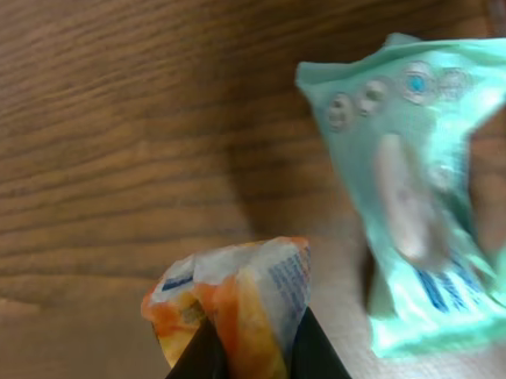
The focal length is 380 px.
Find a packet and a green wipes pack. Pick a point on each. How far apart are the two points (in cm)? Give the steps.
Packet: pixel (237, 284), depth ≈ 7.7 cm
Green wipes pack: pixel (403, 102), depth ≈ 11.9 cm
Offset across the image ≈ 6.9 cm
Depth offset = 11.9 - 7.7 = 4.2 cm
Total distance = √(offset across the image² + depth offset²) = √(6.9² + 4.2²) = 8.1 cm
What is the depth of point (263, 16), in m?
0.17
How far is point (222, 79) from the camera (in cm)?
17.3
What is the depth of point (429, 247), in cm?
12.2
